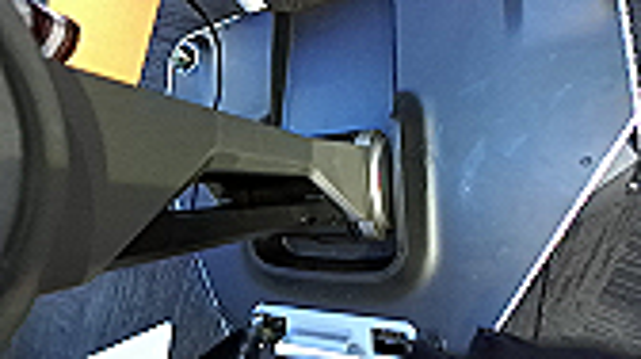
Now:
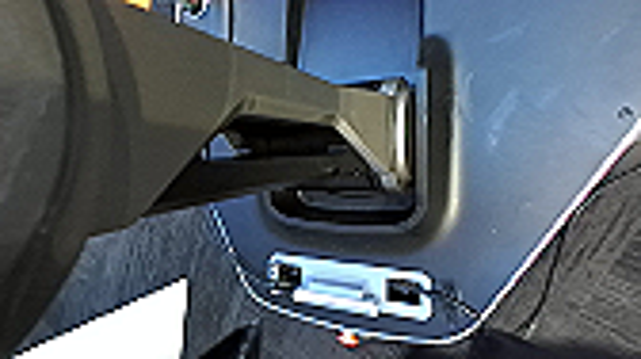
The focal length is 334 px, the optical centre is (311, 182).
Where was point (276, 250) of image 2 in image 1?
[261, 299]
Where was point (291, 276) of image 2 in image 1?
[276, 327]
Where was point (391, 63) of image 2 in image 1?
[368, 113]
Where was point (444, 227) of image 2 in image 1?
[425, 274]
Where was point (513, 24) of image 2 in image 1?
[477, 80]
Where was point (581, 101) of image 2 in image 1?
[546, 150]
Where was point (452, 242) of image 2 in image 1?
[434, 289]
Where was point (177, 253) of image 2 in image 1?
[162, 295]
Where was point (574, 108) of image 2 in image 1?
[539, 157]
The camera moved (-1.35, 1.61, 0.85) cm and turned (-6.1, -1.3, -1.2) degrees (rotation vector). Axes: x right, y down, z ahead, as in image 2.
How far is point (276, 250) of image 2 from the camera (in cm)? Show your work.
Match in image 1: (261, 299)
Lens distortion: small
Corrected for the turn = (261, 299) rotated by (6.1, 1.3, 1.2) degrees = (268, 259)
Disparity in y = 259 - 250 = 9 px, too small to triangulate
Depth: about 48.3 cm
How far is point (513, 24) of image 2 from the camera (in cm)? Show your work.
Match in image 1: (477, 80)
Lens distortion: small
Corrected for the turn = (477, 80) rotated by (6.1, 1.3, 1.2) degrees = (496, 42)
Disparity in y = 42 - 24 = 18 px
Pixels from centre = 42 - 182 = -140 px
Depth = (focal length * move down - pixels from centre * move ahead) / disparity = (334 * 1.61 - (-140) * 0.85) / 18 = (537.74 - (-119)) / 18 = 656.74 / 18 = 36.5 cm
